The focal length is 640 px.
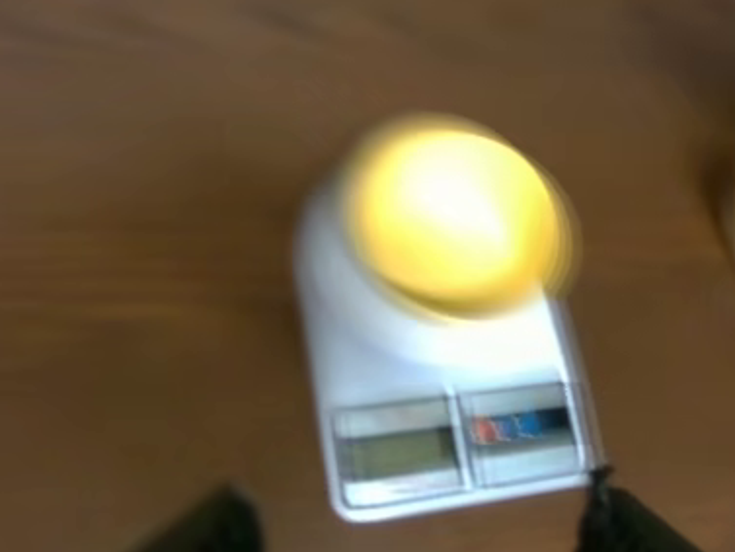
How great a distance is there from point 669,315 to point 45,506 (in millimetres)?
404

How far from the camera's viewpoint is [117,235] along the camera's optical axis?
1.333 feet

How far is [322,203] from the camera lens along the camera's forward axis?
39.7 cm

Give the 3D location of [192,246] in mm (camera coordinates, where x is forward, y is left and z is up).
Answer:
(409, 109, 18)

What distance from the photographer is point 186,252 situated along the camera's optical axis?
0.407 meters

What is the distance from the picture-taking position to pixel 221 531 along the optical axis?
79 mm

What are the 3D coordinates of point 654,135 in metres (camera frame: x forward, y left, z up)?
(0.503, -0.235, 0.115)

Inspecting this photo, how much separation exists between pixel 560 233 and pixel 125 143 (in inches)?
11.31

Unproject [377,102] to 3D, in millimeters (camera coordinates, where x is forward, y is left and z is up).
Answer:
(477, -8, 129)

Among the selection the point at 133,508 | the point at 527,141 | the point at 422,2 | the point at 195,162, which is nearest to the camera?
the point at 133,508

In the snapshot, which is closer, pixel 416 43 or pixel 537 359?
pixel 537 359

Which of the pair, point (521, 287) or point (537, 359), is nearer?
point (521, 287)

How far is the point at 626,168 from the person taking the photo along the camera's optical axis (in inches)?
19.06

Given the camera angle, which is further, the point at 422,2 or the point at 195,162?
the point at 422,2

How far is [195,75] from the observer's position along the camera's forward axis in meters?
0.466

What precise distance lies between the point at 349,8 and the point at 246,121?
0.140 meters

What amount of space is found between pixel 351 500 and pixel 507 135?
0.293 m

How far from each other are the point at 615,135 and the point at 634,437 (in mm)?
243

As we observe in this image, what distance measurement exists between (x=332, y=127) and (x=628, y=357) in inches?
10.35

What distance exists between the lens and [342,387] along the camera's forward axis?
14.15 inches

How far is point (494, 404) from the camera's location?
0.368m

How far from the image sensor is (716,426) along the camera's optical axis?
1.319 ft

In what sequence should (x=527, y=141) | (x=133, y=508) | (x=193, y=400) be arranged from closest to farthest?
(x=133, y=508) < (x=193, y=400) < (x=527, y=141)
